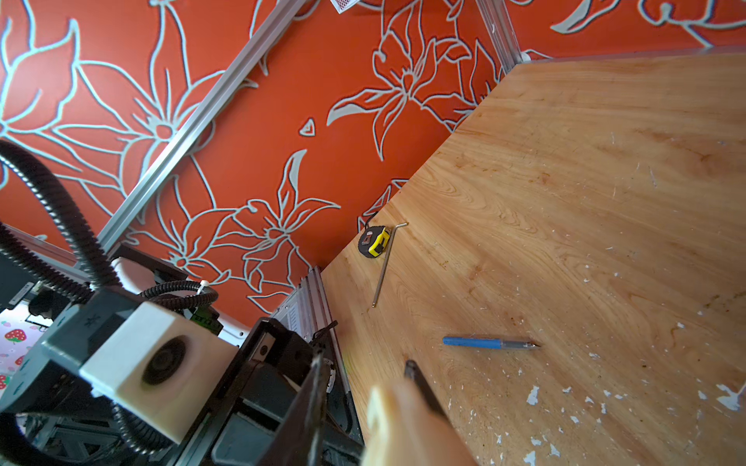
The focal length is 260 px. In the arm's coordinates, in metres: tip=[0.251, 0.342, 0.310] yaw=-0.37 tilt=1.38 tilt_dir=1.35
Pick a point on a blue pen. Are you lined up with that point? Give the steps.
Blue pen: pixel (493, 343)
Going straight down, the gripper lands: below the picture
Offset right in the picture: about -0.013 m
Offset up in the picture: about 0.122 m
Picture right, in the arm's axes = (cos(yaw), sin(yaw)) = (cos(-0.37), sin(-0.37)) = (0.932, -0.362)
Picture up, in the arm's axes = (-sin(yaw), cos(yaw)) = (0.362, 0.932)
Move = offset right * picture right + offset up * picture up = -0.013 * (0.932, -0.362) + 0.122 * (0.362, 0.932) = (0.032, 0.118) m
New position = tip + move = (0.251, 0.342) + (0.032, 0.118) = (0.283, 0.460) m
Length of the move = sqrt(0.032^2 + 0.118^2) = 0.122 m
Lined up (within 0.02 m)? 0.122 >= 0.02, so no
